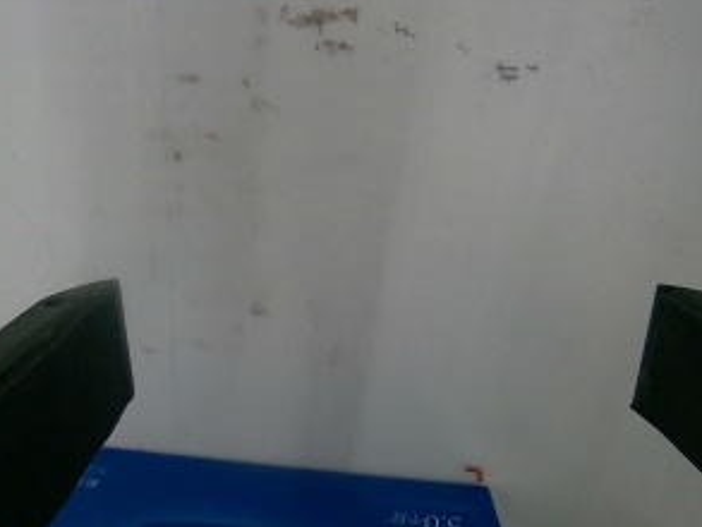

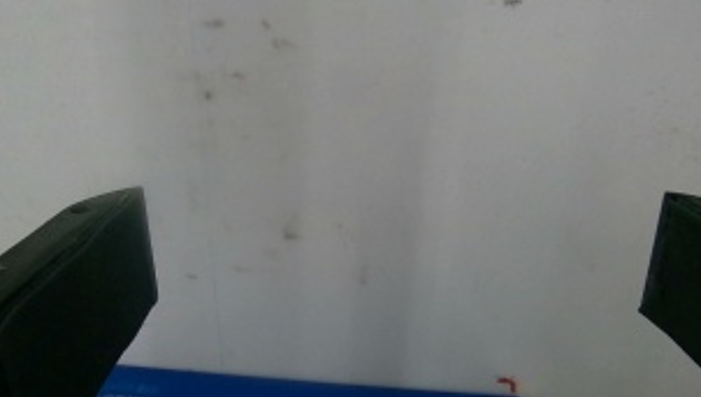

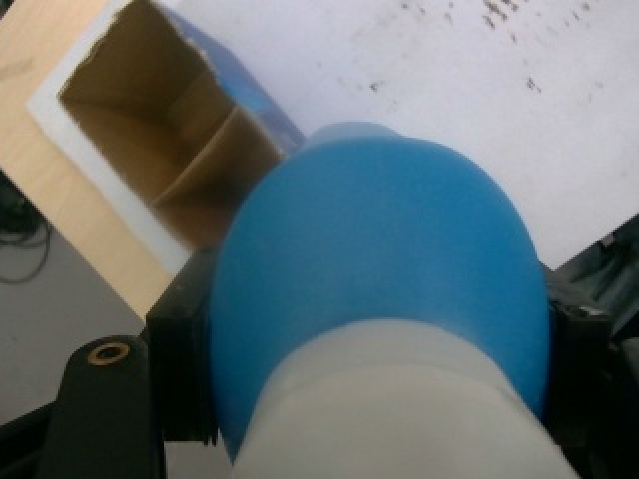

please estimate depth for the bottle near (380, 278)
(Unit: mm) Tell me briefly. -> Around 68 mm.
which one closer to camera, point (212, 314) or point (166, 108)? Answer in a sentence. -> Point (212, 314) sits closer.
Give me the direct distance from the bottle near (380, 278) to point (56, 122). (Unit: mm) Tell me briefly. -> Around 529 mm.
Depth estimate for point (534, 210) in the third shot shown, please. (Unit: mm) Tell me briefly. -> Approximately 427 mm.
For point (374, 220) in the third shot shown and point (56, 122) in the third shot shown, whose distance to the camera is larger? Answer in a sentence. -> It's point (56, 122) in the third shot shown.
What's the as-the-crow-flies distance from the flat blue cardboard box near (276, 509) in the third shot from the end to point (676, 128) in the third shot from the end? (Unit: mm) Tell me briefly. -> Best guess: 231 mm.
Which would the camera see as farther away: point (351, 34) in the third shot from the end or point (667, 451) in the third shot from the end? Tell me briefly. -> Farther: point (667, 451) in the third shot from the end
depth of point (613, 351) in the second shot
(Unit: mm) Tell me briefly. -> Maybe 249 mm.
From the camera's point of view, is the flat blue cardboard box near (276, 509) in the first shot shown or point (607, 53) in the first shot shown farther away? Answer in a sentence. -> The flat blue cardboard box near (276, 509) in the first shot shown lies farther out.
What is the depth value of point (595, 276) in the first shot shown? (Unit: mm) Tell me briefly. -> Roughly 228 mm.
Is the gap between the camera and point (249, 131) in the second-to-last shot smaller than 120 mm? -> no
